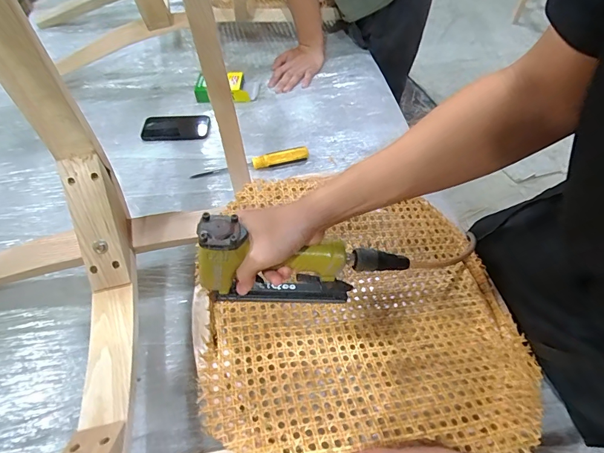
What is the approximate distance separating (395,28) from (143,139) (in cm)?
67.3

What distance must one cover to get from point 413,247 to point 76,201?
493 millimetres

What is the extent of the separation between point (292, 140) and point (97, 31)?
0.808 m

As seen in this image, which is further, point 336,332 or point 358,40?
point 358,40

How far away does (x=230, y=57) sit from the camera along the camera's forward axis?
0.995 meters

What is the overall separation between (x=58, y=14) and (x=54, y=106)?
3.011 feet

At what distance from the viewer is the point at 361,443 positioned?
15.78 inches

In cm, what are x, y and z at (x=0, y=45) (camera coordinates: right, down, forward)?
(-30.4, -18.3, 37.7)

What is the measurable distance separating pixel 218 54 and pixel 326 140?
1.284 feet

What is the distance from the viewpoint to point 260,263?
40.6 centimetres

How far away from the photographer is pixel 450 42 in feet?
8.369

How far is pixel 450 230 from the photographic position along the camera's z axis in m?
0.636

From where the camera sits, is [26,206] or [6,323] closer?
[6,323]

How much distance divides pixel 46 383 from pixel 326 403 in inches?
15.66

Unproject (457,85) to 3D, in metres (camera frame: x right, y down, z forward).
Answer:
(0.922, -0.837, 2.285)

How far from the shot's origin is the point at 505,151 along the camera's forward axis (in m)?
0.378

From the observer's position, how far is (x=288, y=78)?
3.103ft

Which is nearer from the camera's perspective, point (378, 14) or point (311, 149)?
point (311, 149)

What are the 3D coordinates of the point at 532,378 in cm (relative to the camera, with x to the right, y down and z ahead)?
(29.1, 19.1, 49.0)

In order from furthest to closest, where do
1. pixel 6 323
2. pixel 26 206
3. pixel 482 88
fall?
1. pixel 26 206
2. pixel 6 323
3. pixel 482 88

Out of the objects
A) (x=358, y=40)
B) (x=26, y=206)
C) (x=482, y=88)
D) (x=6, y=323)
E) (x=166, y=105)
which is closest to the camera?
(x=482, y=88)

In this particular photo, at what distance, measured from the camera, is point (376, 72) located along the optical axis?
97.4cm

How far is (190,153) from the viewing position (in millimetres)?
807
